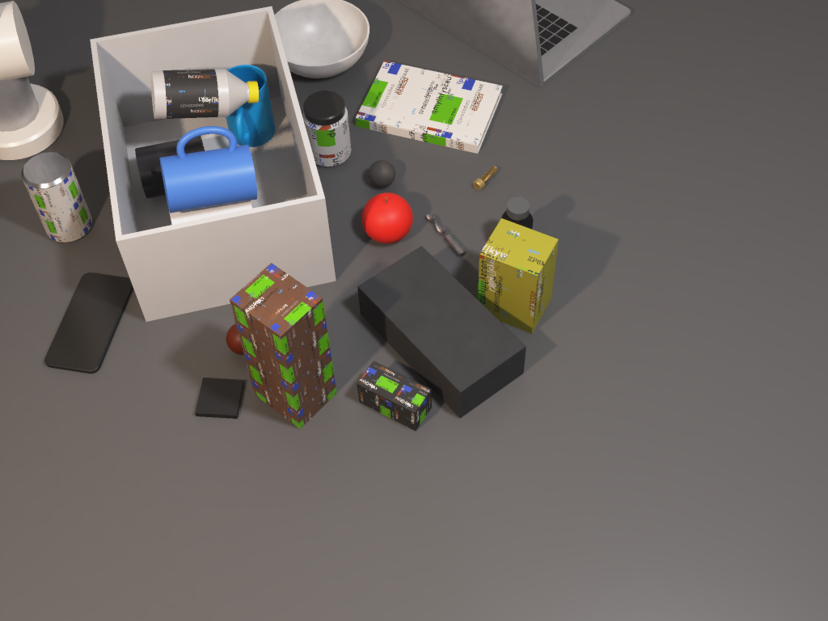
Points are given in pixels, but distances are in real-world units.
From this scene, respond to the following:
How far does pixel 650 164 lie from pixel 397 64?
1.395 ft

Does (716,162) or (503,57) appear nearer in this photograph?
(716,162)

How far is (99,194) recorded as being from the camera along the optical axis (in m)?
1.657

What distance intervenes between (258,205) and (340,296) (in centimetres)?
20.4

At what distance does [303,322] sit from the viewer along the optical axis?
4.189 ft

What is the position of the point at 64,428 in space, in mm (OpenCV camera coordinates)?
(-439, 149, 1427)

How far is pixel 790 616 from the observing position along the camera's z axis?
49.73 inches

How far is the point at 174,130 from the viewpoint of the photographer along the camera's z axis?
5.659 ft

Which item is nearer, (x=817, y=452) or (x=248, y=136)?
(x=817, y=452)

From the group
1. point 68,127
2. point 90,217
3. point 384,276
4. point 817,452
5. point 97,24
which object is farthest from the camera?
point 97,24

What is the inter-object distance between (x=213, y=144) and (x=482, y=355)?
0.579 m

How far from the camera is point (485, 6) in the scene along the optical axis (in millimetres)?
1694

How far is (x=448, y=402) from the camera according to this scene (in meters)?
1.424

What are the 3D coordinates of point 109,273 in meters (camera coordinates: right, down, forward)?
(-0.421, -0.051, 1.570)

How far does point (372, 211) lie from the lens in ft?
5.073

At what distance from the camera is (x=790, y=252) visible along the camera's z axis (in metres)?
1.563

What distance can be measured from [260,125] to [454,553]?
713 millimetres
